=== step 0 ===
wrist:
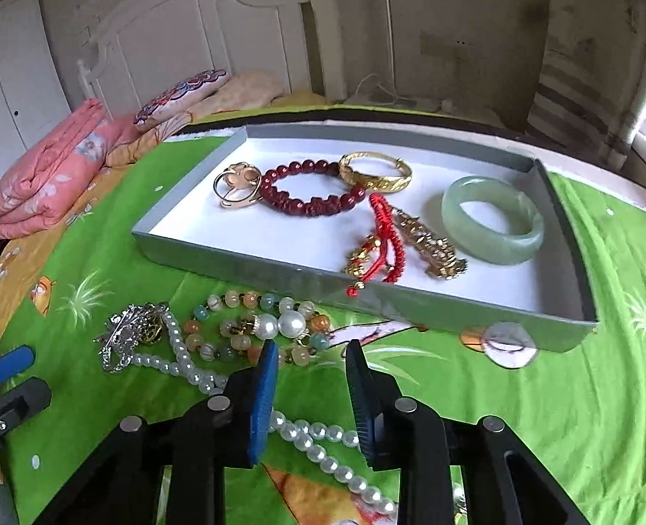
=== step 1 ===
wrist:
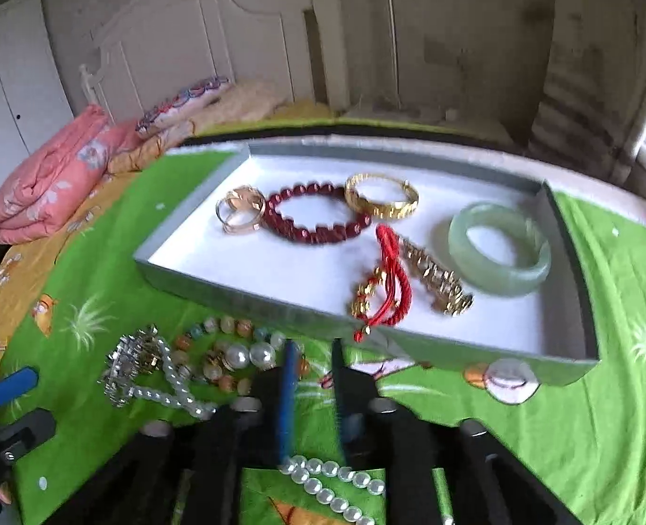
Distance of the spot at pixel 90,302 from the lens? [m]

0.189

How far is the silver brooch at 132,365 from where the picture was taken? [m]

0.140

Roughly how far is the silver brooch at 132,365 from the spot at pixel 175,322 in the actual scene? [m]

0.043

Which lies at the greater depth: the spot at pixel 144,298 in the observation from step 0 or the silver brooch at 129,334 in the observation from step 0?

spot at pixel 144,298 in the observation from step 0

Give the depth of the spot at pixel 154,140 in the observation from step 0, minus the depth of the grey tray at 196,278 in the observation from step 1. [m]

0.595

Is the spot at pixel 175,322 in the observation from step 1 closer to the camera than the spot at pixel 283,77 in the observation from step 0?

yes

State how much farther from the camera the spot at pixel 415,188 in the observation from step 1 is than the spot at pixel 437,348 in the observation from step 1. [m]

0.118

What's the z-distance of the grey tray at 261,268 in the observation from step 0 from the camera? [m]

0.148

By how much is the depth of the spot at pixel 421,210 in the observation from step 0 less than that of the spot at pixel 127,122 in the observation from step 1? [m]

0.870

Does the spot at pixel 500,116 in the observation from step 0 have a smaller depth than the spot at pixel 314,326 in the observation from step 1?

no

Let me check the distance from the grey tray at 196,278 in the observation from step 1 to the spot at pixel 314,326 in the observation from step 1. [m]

0.072

